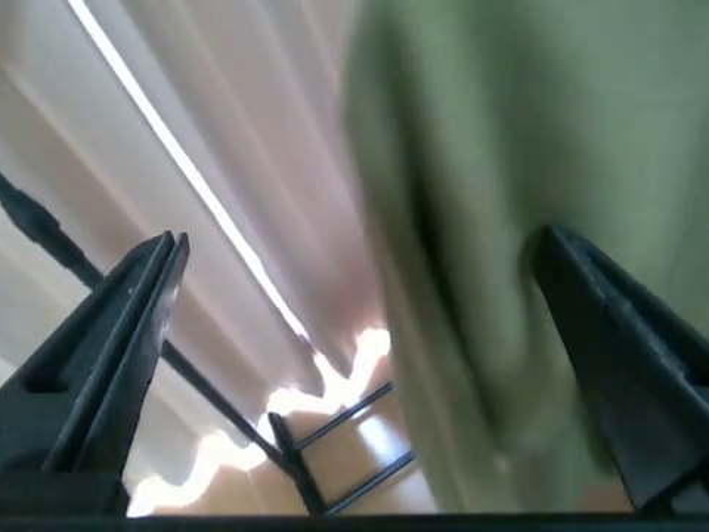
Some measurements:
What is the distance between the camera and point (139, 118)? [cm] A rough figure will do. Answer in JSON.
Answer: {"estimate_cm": 57}
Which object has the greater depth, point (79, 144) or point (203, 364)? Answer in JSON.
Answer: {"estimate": "point (203, 364)"}
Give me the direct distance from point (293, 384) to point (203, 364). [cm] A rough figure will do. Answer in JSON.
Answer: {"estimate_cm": 24}
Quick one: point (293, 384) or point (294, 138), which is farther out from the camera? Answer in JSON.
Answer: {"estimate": "point (293, 384)"}
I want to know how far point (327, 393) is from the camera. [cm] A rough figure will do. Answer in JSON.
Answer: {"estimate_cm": 113}
